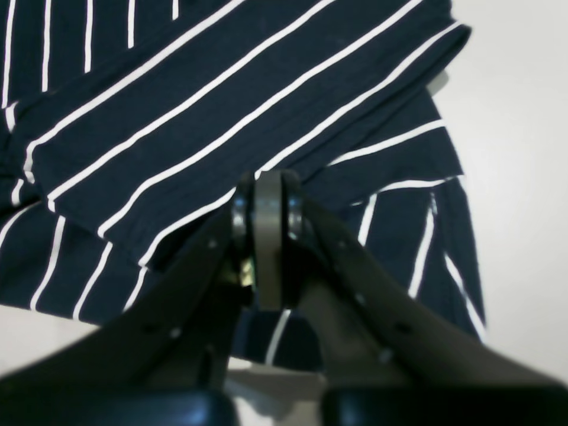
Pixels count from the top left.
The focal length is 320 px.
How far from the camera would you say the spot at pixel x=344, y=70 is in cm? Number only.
17.6

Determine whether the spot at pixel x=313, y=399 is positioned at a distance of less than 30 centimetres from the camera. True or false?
true

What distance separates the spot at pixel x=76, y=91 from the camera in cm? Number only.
18.9

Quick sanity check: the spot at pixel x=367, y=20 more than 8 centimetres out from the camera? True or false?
true

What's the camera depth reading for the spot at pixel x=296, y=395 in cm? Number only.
17.5

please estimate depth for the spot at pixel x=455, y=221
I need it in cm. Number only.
16.1

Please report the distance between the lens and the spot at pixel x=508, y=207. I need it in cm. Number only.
17.2

